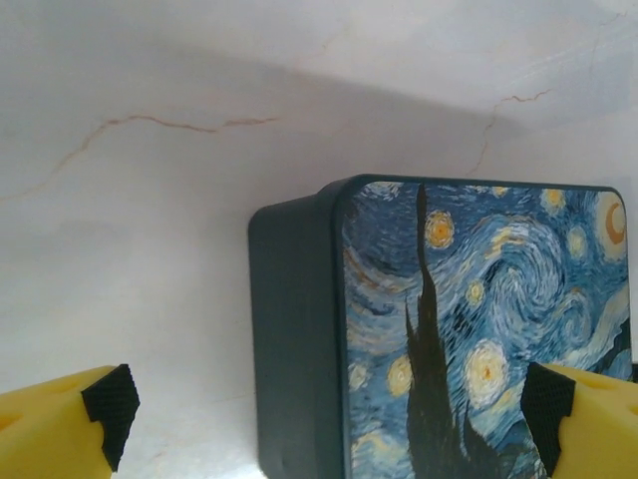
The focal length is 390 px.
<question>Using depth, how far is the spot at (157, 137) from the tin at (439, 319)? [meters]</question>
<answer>It comes to 0.125 m.</answer>
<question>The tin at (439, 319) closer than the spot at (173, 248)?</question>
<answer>yes</answer>
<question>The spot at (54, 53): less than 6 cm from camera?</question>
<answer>no</answer>
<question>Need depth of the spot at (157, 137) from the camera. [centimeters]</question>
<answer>Looks like 15.3 cm.</answer>
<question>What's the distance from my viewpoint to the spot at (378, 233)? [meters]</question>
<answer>That's 0.114 m.</answer>
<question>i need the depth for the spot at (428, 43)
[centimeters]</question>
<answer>Its depth is about 23.1 cm.</answer>
